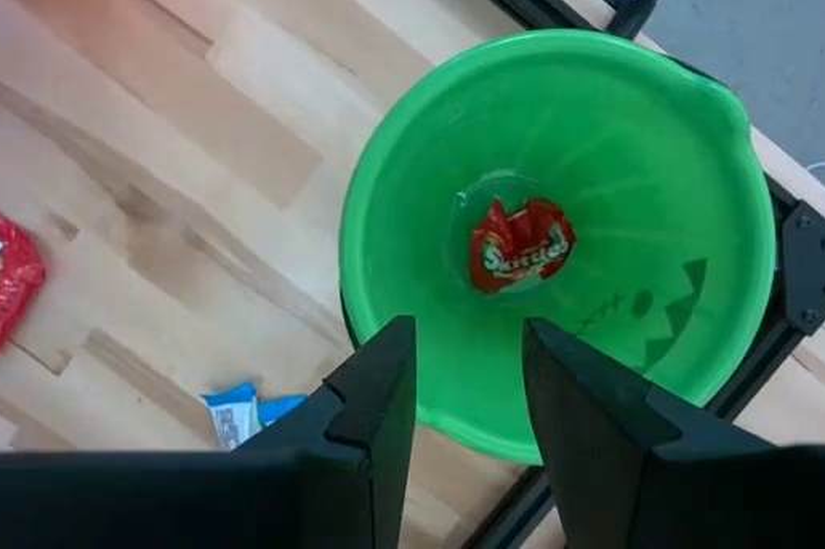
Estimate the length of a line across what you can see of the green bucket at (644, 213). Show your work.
Actual size ≈ 16.7 cm
Opposite edges: (347, 312), (758, 165)
Size in pixels = √((758 − 347)² + (312 − 165)²) = 436 px
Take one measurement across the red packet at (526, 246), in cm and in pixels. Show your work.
Actual size ≈ 6.0 cm
Opposite edges: (470, 246), (572, 246)
Size in pixels = 572 − 470 = 102 px
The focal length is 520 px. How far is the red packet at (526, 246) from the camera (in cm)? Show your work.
Depth = focal length × actual size / size in pixels = 520 × 6.0 / 102 = 30.6 cm
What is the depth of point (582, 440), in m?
0.075
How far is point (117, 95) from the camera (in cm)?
32.3
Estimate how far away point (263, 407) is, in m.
0.332
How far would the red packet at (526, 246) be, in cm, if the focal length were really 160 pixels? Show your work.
Depth = focal length × actual size / size in pixels = 160 × 6.0 / 102 = 9.4 cm
